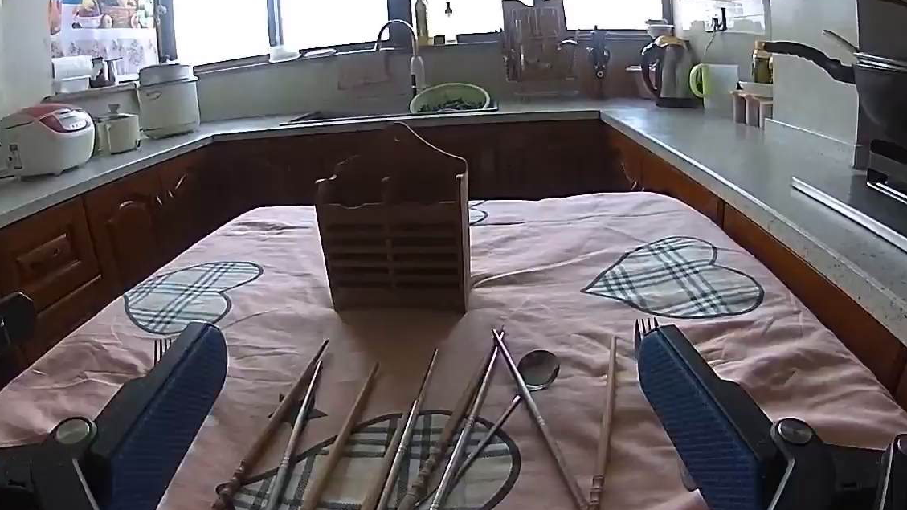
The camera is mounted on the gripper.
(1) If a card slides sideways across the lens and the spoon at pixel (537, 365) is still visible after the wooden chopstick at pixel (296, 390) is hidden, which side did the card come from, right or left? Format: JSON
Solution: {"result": "left"}
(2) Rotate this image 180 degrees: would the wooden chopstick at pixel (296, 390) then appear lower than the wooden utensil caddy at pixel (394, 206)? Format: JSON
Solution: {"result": "no"}
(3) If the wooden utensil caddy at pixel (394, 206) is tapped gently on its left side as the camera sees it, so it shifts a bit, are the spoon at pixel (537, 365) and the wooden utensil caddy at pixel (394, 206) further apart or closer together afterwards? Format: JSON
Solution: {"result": "closer together"}
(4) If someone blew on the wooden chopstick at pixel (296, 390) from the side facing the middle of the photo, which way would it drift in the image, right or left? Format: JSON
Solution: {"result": "left"}
